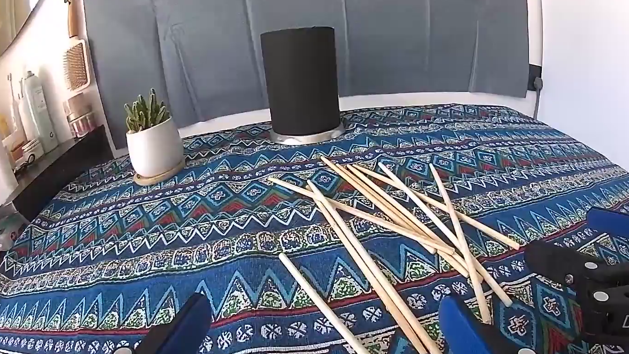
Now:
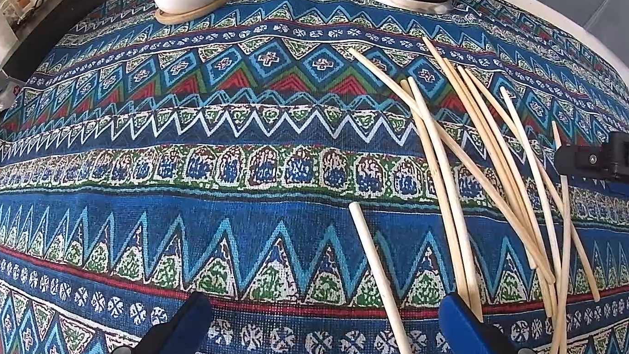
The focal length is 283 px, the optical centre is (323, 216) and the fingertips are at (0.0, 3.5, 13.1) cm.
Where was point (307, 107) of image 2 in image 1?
[246, 215]
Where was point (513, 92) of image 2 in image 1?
[394, 164]
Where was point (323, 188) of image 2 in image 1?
[261, 251]
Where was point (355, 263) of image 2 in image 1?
[289, 285]
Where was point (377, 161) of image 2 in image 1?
[294, 232]
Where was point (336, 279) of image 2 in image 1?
[277, 294]
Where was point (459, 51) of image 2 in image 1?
[348, 156]
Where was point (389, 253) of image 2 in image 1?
[311, 275]
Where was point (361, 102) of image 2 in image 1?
[280, 205]
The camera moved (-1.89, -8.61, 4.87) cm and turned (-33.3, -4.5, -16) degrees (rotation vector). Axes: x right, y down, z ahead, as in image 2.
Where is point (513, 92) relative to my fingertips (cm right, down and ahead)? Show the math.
In image 1: (394, 164)
Lens distortion: too large to triangulate
Estimated depth ~ 17.7 cm
Right of the camera ~ 15.6 cm
Down from the camera ~ -10.1 cm
Offset = (right, down, depth) - fingertips = (15.6, -10.1, 17.7) - (0.0, 3.5, 13.1) = (15.6, -13.6, 4.6) cm
Would closing now pinch that exact spot? no
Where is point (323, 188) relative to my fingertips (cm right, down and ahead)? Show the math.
In image 1: (261, 251)
Lens distortion: small
With the camera's turn undone = (261, 251) rotated by (33.3, 4.5, 16) degrees = (295, 61)
Shift in y = 61 - 188 = -127 px
Pixels from centre = 61 - 216 = -155 px
Depth = (focal length * move down - pixels from centre * move ahead) / shift = (283 * (-8.61) - (-155) * 4.87) / (-127) = (-2436.63 - (-754.85)) / (-127) = -1681.78 / (-127) = 13.2 cm
Right of the camera = (x - centre x) * depth / focal length = (323 - 323) * 13.2 / 283 = 0.0 cm
Down from the camera = (y - centre y) * depth / focal length = (188 - 216) * 13.2 / 283 = -1.3 cm
Offset = (right, down, depth) - fingertips = (0.0, -1.3, 13.2) - (0.0, 3.5, 13.1) = (0.0, -4.8, 0.1) cm
Would closing now pinch that exact spot? no
